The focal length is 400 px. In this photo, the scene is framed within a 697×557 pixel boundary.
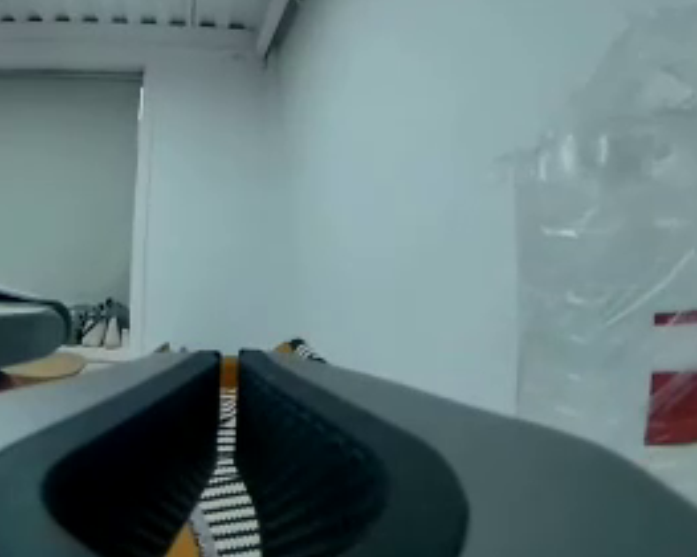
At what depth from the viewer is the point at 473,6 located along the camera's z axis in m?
0.801

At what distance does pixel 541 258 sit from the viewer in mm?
363

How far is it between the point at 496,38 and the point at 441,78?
227 mm

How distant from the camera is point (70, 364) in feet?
6.177

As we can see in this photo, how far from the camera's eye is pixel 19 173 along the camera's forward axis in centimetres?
224.5

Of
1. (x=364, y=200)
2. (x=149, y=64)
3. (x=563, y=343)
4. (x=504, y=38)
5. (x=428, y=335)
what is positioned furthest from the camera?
(x=149, y=64)

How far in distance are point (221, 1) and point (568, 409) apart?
2768 millimetres

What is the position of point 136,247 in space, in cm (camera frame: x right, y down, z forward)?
(-140.3, -14.9, 244.2)

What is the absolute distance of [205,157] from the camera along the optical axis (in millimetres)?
2539

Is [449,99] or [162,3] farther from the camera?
[162,3]

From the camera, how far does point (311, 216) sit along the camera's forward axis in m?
2.037

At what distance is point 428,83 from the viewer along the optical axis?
103.4 centimetres

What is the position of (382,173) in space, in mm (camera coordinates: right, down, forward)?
(123, -341, 1329)

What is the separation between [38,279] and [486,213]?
116.40 inches

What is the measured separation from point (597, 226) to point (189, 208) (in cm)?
258.9

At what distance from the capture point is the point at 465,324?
39.54 inches

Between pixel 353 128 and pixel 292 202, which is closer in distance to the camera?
pixel 353 128

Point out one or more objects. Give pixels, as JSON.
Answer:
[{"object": "bottle", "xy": [669, 277]}]
